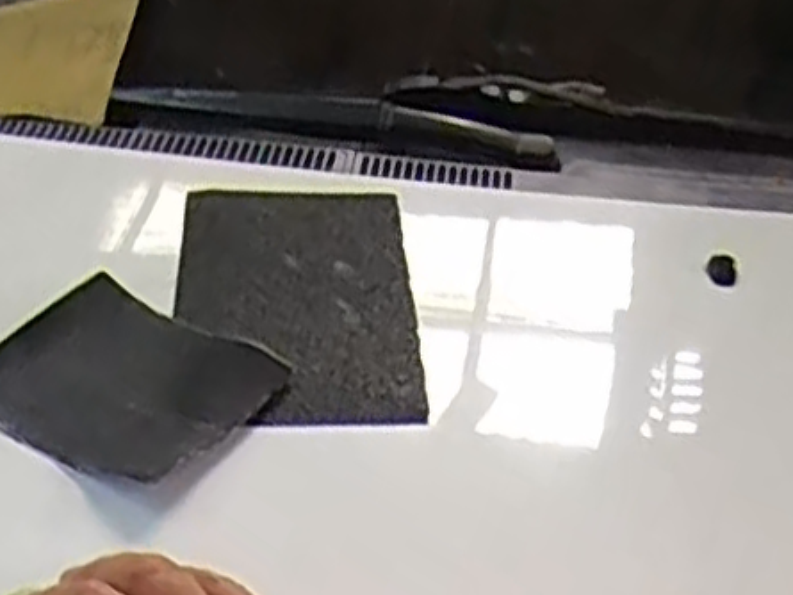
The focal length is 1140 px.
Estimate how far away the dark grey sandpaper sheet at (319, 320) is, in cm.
67.8
